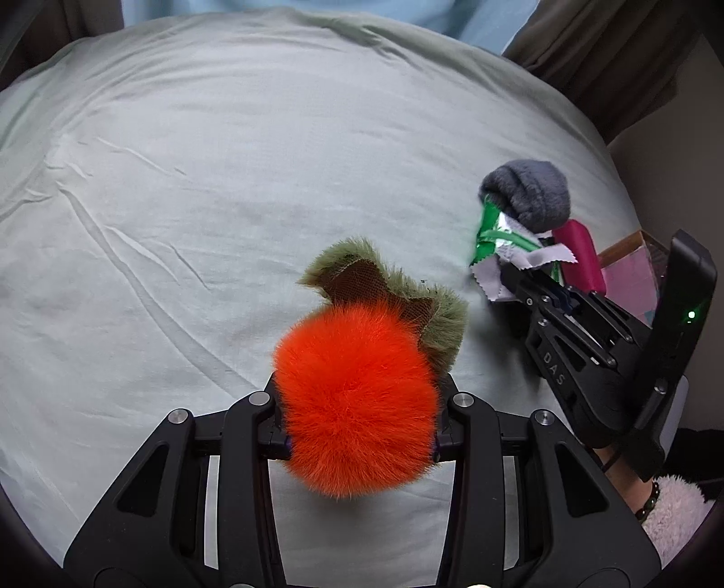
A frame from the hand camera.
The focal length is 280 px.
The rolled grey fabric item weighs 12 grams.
Input: Compared with the bed @ [226, 181], is the orange plush @ [358, 398] farther from the camera? Answer in JSON.
Output: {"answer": false}
Input: I need the actual distance from the bed @ [226, 181] to the orange plush @ [358, 398], not the on-screen one. Measure in inches. Answer in JSON.
Output: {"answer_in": 9.5}
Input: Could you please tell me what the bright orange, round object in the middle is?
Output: It is a fluffy, pom-pom-like plush item.
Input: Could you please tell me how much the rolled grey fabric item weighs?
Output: The rolled grey fabric item weighs 12 grams.
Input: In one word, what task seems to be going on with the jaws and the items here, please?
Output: Grasping
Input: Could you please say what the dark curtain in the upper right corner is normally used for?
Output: Blocking out light
